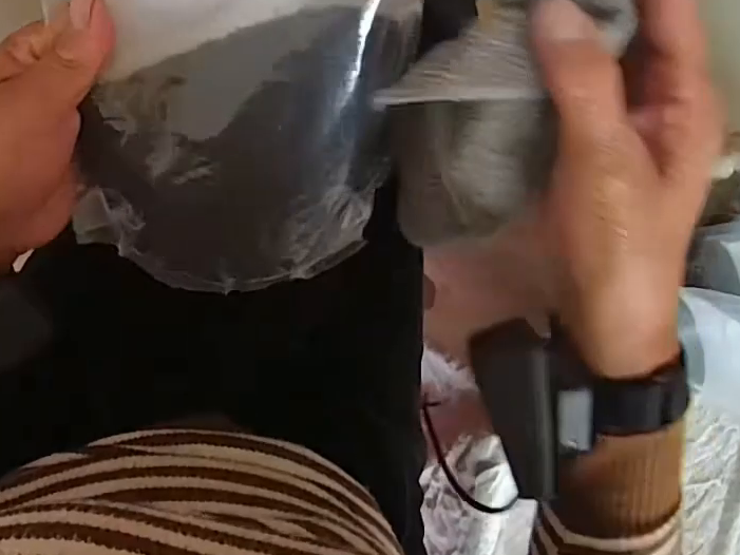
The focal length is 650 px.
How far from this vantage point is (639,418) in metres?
0.242

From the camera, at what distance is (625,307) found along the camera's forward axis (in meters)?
0.227

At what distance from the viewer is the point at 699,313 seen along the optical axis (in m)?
0.560

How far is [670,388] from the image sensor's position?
24.2 cm

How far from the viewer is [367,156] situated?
298mm

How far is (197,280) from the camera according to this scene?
300 mm

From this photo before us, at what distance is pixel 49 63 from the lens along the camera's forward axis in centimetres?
21.6

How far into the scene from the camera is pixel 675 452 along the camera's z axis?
257 mm

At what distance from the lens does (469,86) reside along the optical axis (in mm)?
215
